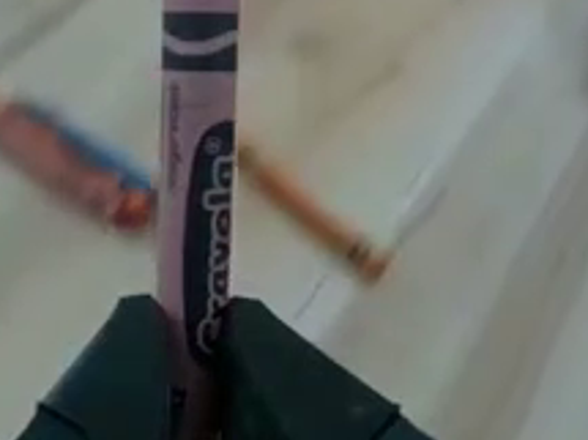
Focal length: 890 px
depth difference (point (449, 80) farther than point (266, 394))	14.1 in
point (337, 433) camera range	2.9 in
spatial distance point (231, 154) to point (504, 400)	10.3 in
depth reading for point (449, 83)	17.2 in
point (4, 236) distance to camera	12.8 in
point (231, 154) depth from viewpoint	4.0 in
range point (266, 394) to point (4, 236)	10.5 in
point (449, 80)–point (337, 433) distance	15.0 in
